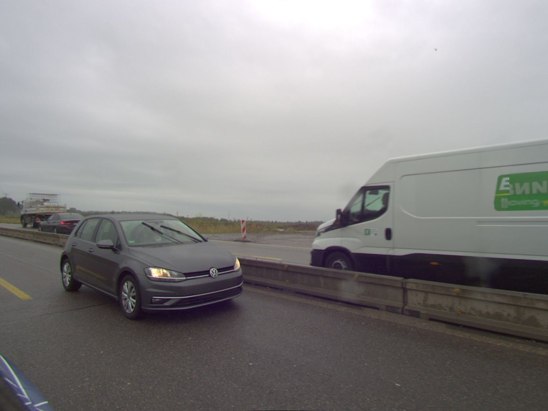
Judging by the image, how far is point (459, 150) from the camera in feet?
18.4

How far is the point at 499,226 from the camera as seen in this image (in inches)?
202

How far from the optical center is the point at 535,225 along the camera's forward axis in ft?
15.8

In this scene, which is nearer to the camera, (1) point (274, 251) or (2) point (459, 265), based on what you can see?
(2) point (459, 265)

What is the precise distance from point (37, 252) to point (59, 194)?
22.6m

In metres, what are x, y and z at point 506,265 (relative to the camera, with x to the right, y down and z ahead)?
(3.50, 0.88, 5.04)

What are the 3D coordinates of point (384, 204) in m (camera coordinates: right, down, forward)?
(2.11, -0.02, 6.45)

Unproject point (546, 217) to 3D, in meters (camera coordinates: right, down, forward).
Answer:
(3.88, 0.17, 4.75)

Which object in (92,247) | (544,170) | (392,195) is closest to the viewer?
(544,170)

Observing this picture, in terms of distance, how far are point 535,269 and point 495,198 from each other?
1126mm

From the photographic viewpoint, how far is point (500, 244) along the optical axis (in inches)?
201

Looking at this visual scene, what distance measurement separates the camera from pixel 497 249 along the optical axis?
16.8ft

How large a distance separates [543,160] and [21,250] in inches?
682

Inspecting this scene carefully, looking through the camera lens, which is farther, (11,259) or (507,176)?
(11,259)

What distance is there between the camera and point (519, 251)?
495cm

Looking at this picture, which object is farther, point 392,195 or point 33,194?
point 33,194

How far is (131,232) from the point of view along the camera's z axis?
7256mm

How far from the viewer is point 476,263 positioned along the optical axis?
5.32 m

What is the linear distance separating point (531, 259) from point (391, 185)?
7.80 feet

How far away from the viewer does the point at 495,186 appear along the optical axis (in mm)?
5215

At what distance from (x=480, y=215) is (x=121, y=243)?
6.65m

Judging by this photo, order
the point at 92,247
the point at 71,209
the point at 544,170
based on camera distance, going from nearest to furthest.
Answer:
the point at 544,170 → the point at 92,247 → the point at 71,209

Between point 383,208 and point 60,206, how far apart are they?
34.8 metres
